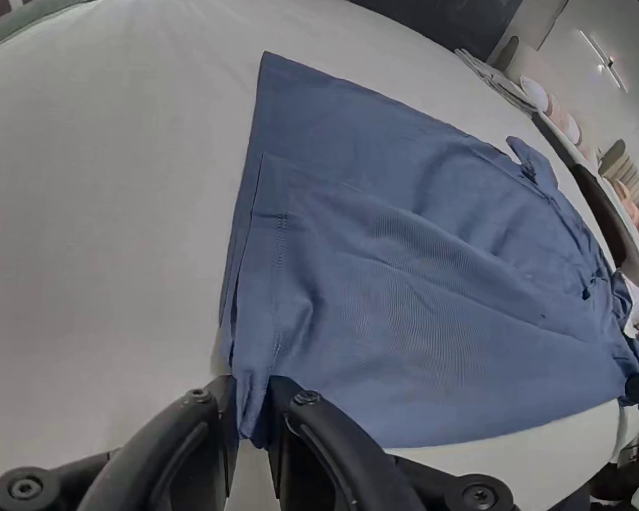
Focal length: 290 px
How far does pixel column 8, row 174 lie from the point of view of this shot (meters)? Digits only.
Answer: 0.110
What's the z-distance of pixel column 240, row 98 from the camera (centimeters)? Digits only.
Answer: 22.4
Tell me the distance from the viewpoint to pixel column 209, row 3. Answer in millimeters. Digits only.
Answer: 382
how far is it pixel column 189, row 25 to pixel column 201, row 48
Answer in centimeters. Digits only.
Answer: 9.9
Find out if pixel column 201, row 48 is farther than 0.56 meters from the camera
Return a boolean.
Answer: false
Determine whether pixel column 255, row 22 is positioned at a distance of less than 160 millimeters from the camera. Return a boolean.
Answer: false
